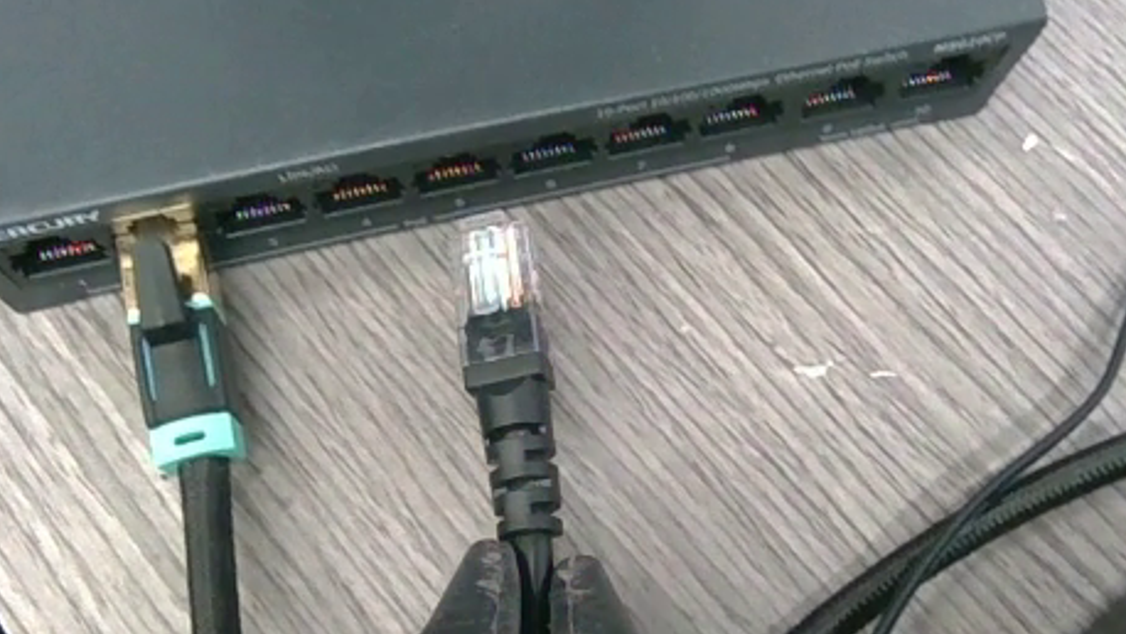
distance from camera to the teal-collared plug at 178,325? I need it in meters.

roughly 0.141 meters

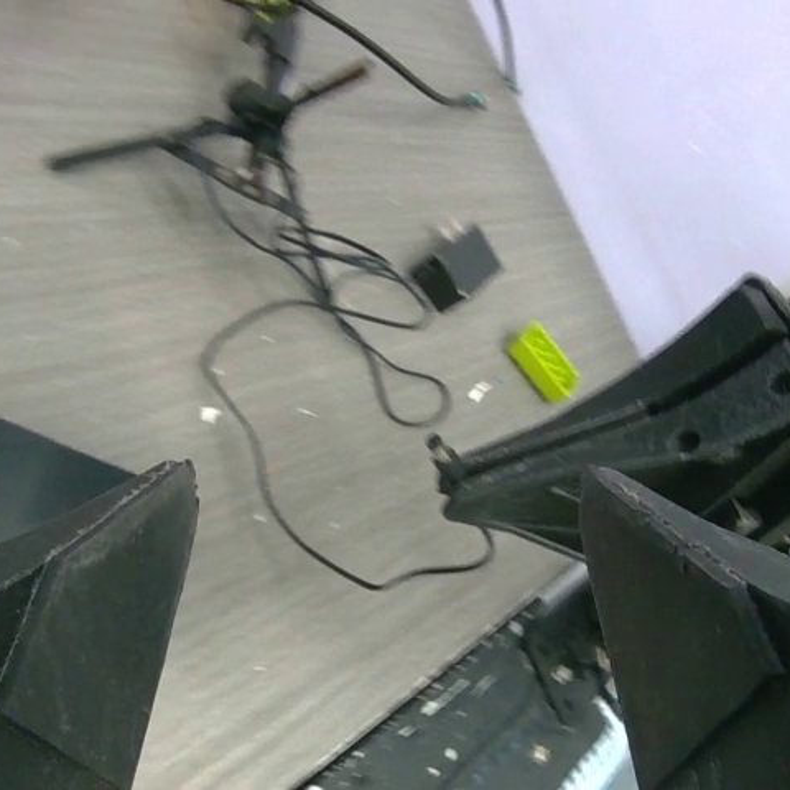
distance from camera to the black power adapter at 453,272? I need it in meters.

roughly 0.535 meters

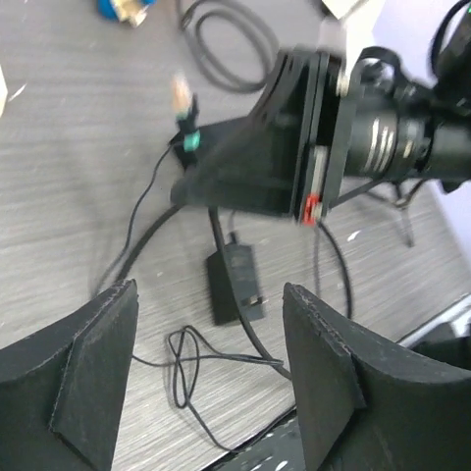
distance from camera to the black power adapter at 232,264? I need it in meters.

roughly 0.400 meters

